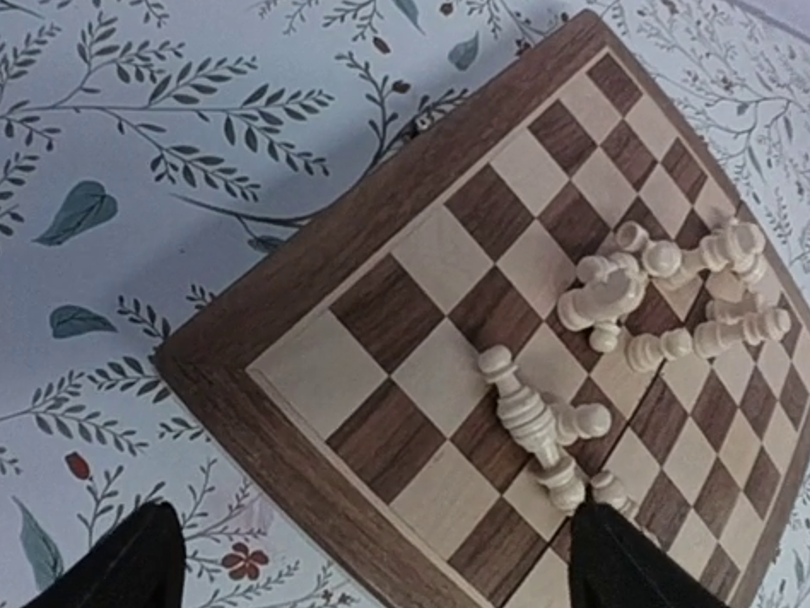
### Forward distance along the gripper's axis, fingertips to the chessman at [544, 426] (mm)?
78 millimeters

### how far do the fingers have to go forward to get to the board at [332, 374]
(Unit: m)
0.082 meters

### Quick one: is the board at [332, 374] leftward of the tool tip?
yes

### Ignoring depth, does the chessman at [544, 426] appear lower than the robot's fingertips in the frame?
no

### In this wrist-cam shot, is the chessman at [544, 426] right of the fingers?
yes

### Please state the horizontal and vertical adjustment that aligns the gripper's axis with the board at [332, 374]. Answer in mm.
left 14 millimeters, down 28 millimeters

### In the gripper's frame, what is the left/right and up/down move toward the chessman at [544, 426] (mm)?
right 56 millimeters, down 48 millimeters

